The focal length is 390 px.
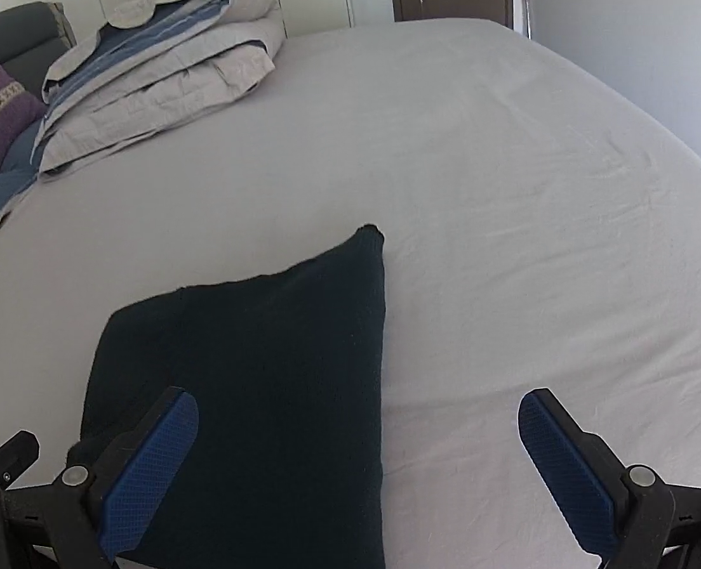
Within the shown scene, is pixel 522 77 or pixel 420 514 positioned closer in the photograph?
pixel 420 514

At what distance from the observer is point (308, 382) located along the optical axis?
27.1cm

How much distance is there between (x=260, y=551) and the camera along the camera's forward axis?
0.659 ft

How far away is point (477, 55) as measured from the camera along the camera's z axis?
0.82 m

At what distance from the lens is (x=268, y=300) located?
12.88 inches

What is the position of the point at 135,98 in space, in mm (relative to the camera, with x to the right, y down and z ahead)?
(-513, -440, 752)

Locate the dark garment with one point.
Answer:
(254, 413)

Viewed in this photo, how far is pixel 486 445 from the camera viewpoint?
0.26m

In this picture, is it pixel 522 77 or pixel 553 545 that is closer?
pixel 553 545

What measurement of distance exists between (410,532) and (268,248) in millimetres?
325

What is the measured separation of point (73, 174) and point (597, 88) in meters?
1.22

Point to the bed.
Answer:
(496,159)

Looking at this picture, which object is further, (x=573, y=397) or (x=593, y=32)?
(x=593, y=32)

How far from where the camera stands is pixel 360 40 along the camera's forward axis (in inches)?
40.69

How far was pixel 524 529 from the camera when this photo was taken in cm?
20.9

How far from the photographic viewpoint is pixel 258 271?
0.41m

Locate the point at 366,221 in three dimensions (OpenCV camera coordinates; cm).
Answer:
(1.8, -7.2, 44.4)

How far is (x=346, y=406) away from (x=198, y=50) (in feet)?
2.76

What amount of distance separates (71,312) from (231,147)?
391 mm
